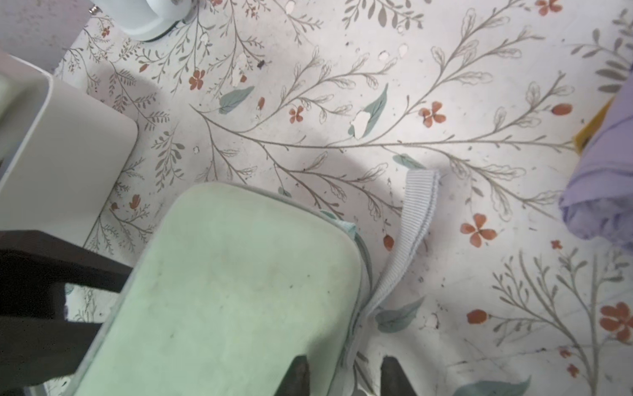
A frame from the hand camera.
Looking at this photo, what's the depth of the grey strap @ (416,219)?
About 13.6 cm.
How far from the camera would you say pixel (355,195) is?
About 15.9 cm.
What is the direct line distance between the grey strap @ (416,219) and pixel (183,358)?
About 10.9 cm.
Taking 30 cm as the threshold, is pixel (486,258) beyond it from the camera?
No.
